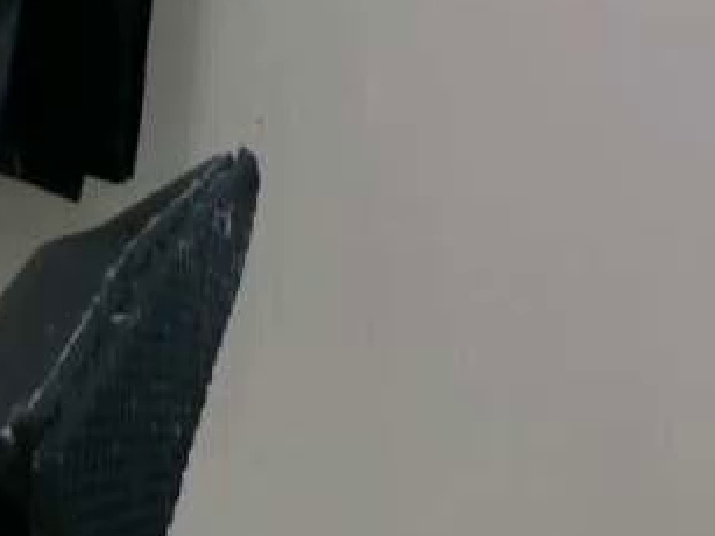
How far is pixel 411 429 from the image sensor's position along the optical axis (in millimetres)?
556

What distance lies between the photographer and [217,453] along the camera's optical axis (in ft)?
1.87

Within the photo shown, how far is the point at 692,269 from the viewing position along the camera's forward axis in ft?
1.69

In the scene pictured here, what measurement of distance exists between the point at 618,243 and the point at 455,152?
0.412 ft

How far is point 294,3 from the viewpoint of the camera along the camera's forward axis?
517 mm

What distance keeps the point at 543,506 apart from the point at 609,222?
16.3cm

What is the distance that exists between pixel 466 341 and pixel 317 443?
0.391ft

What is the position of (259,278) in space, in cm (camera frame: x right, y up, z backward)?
(-6.5, -0.4, -54.9)

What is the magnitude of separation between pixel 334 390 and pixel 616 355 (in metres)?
0.20

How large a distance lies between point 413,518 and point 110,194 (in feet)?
0.89

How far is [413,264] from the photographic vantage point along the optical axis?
1.761 ft

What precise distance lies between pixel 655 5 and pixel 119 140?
0.35m

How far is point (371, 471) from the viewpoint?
563 mm

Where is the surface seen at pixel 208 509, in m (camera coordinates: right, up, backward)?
(-0.102, -0.126, -0.577)

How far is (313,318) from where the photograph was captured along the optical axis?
550mm

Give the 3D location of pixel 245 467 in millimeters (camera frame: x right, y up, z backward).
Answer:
(-76, -104, -571)

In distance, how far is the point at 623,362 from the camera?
20.91 inches

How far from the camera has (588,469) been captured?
0.55 m
